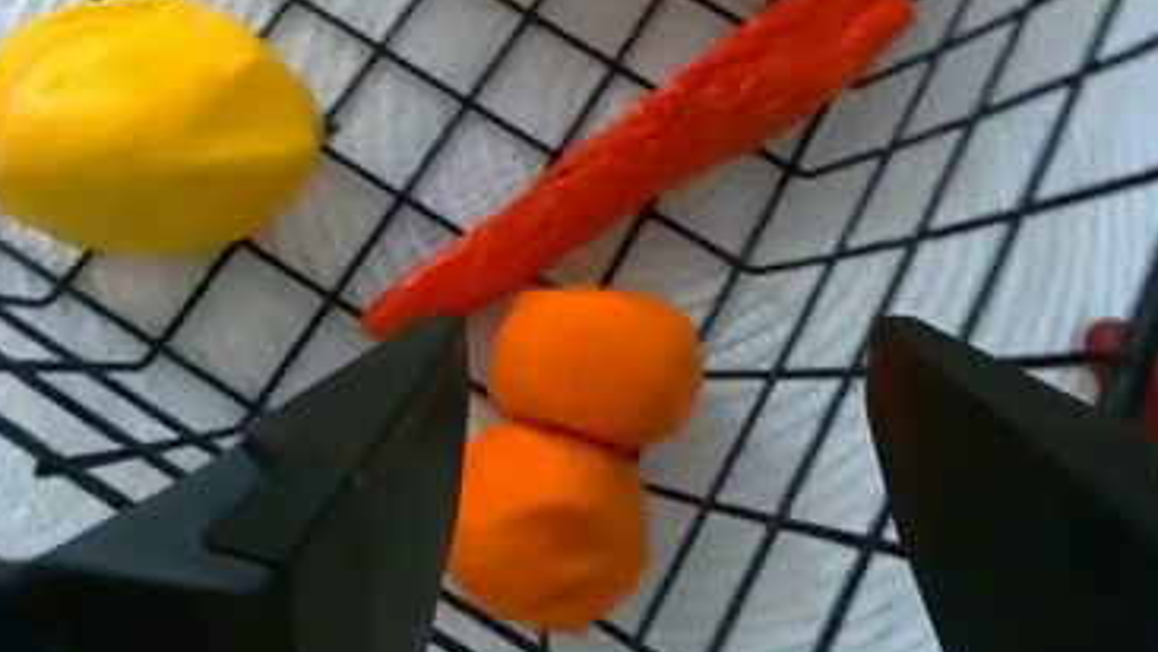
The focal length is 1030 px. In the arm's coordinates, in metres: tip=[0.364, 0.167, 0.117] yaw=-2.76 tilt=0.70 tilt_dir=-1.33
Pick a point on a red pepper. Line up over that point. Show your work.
Red pepper: at (789, 61)
Going straight down, the gripper lands at: (593, 447)
Gap right in the image ≈ 0.045 m
Gap up in the image ≈ 0.084 m
Image right, in the arm's axes = (cos(yaw), sin(yaw)) = (cos(-2.76), sin(-2.76)) = (-0.928, -0.372)
Image up, in the arm's axes = (-sin(yaw), cos(yaw)) = (0.372, -0.928)
Move = gap right · image right + gap up · image up = 0.045 · (-0.928, -0.372) + 0.084 · (0.372, -0.928) = (-0.011, -0.095) m
Target = tip + move = (0.364, 0.167) + (-0.011, -0.095) = (0.353, 0.072) m
Distance to move = √((-0.011)² + (-0.095)²) = 0.096 m
Already lined up (within 0.02 m)? 0.096 ≥ 0.02, so no
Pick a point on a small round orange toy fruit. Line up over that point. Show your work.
Small round orange toy fruit: at (599, 346)
Going straight down, the gripper lands at: (593, 447)
Gap right in the image ≈ 0.001 m
Gap up in the image ≈ 0.018 m
Image right, in the arm's axes = (cos(yaw), sin(yaw)) = (cos(-2.76), sin(-2.76)) = (-0.928, -0.372)
Image up, in the arm's axes = (-sin(yaw), cos(yaw)) = (0.372, -0.928)
Move = gap right · image right + gap up · image up = 0.001 · (-0.928, -0.372) + 0.018 · (0.372, -0.928) = (0.006, -0.017) m
Target = tip + move = (0.364, 0.167) + (0.006, -0.017) = (0.370, 0.150) m
Distance to move = √(0.006² + (-0.017)²) = 0.018 m
Already lined up (within 0.02 m)? 0.018 < 0.02, so yes
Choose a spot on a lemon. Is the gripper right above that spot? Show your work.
Lemon: at (140, 118)
Going straight down, the gripper lands at: (593, 447)
Gap right in the image ≈ -0.088 m
Gap up in the image ≈ 0.059 m
Image right, in the arm's axes = (cos(yaw), sin(yaw)) = (cos(-2.76), sin(-2.76)) = (-0.928, -0.372)
Image up, in the arm's axes = (-sin(yaw), cos(yaw)) = (0.372, -0.928)
Move = gap right · image right + gap up · image up = -0.088 · (-0.928, -0.372) + 0.059 · (0.372, -0.928) = (0.104, -0.022) m
Target = tip + move = (0.364, 0.167) + (0.104, -0.022) = (0.468, 0.145) m
Distance to move = √(0.104² + (-0.022)²) = 0.106 m
Lined up (within 0.02 m)? 0.106 ≥ 0.02, so no
